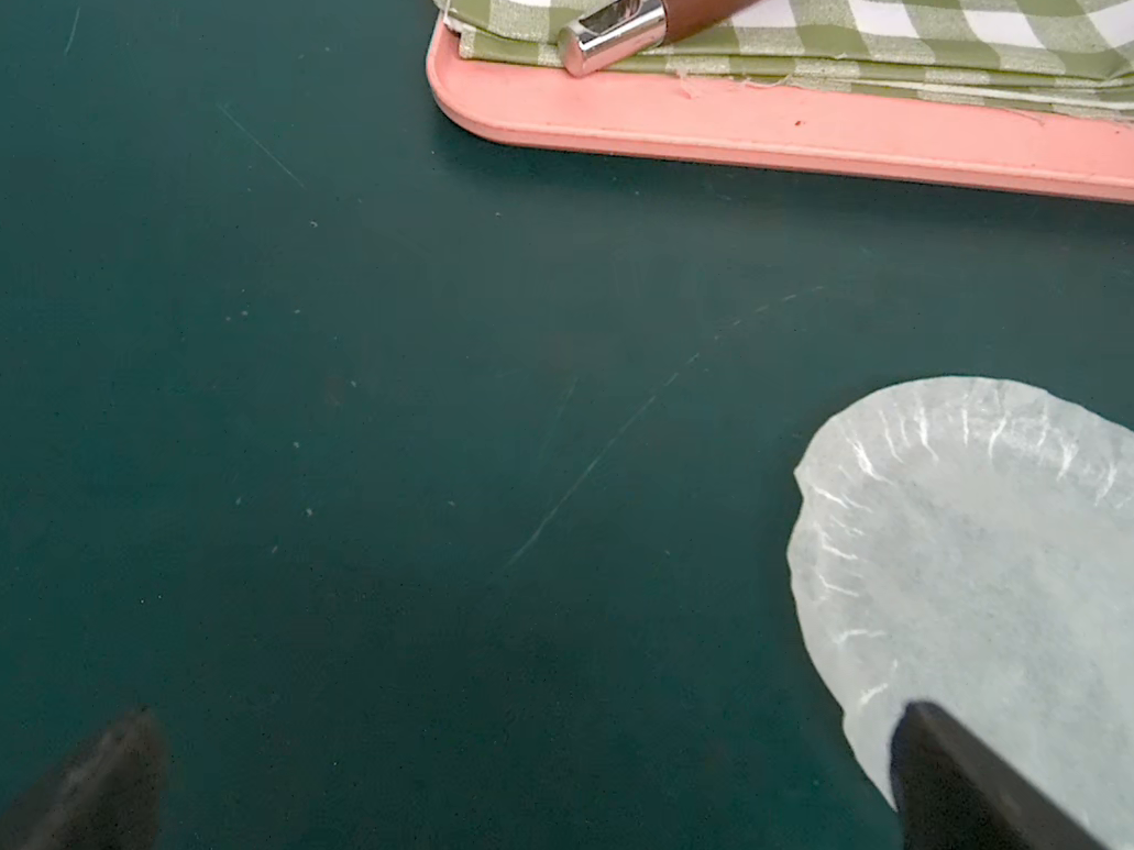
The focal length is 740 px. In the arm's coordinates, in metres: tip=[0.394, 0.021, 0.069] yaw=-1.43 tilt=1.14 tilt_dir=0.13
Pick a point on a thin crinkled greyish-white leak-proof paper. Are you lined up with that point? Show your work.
Thin crinkled greyish-white leak-proof paper: at (1033, 582)
Spot straight below the gripper: (523, 831)
Error right in the image ≈ 0.120 m
Error up in the image ≈ 0.047 m
Image right, in the arm's axes = (cos(yaw), sin(yaw)) = (cos(-1.43), sin(-1.43)) = (0.140, -0.990)
Image up, in the arm's axes = (-sin(yaw), cos(yaw)) = (0.990, 0.140)
Move = error right × image right + error up × image up = 0.120 × (0.140, -0.990) + 0.047 × (0.990, 0.140) = (0.063, -0.112) m
Target = tip + move = (0.394, 0.021) + (0.063, -0.112) = (0.457, -0.091) m
Length of the move = √(0.063² + (-0.112)²) = 0.129 m
Lined up (within 0.02 m)? 0.129 ≥ 0.02, so no
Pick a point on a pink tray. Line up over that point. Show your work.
Pink tray: at (607, 114)
Spot straight below the gripper: (523, 831)
Error right in the image ≈ 0.029 m
Error up in the image ≈ 0.201 m
Image right, in the arm's axes = (cos(yaw), sin(yaw)) = (cos(-1.43), sin(-1.43)) = (0.140, -0.990)
Image up, in the arm's axes = (-sin(yaw), cos(yaw)) = (0.990, 0.140)
Move = error right × image right + error up × image up = 0.029 × (0.140, -0.990) + 0.201 × (0.990, 0.140) = (0.203, -0.001) m
Target = tip + move = (0.394, 0.021) + (0.203, -0.001) = (0.597, 0.020) m
Length of the move = √(0.203² + (-0.001)²) = 0.203 m
Lined up before moving (within 0.02 m)? 0.203 ≥ 0.02, so no
